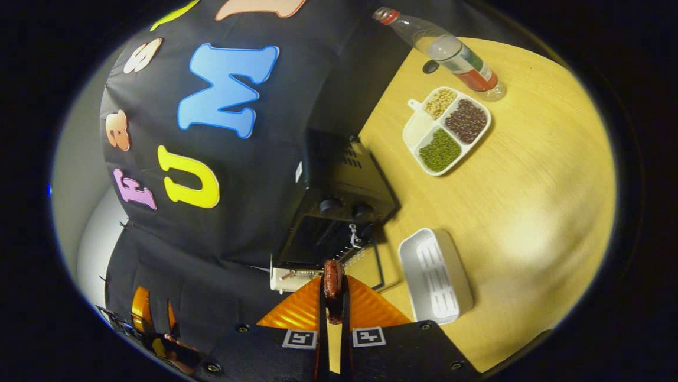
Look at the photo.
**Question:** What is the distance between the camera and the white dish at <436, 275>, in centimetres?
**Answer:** 20.9 cm

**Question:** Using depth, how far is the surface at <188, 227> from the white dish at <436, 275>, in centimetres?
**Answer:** 102.9 cm

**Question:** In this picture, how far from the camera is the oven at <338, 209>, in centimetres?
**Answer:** 30.0 cm

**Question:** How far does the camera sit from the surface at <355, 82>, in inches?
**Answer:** 17.2 in

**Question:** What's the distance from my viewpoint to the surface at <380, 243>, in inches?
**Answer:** 14.6 in

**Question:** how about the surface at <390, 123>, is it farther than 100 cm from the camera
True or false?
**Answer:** false

